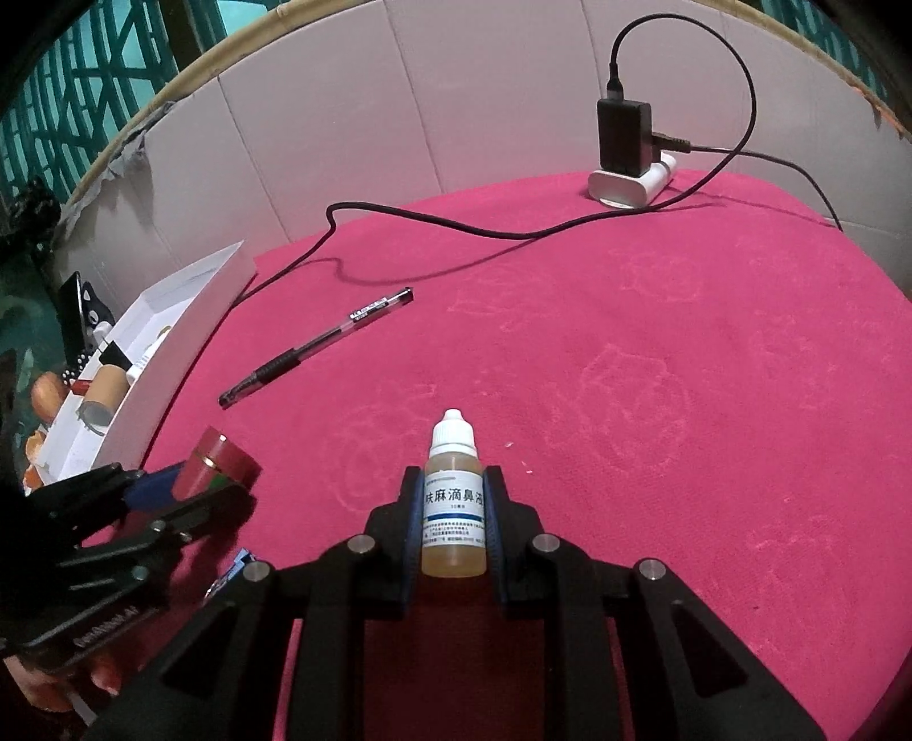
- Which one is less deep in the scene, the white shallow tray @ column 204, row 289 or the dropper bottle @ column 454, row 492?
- It looks like the dropper bottle is nearer.
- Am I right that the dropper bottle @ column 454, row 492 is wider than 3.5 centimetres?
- no
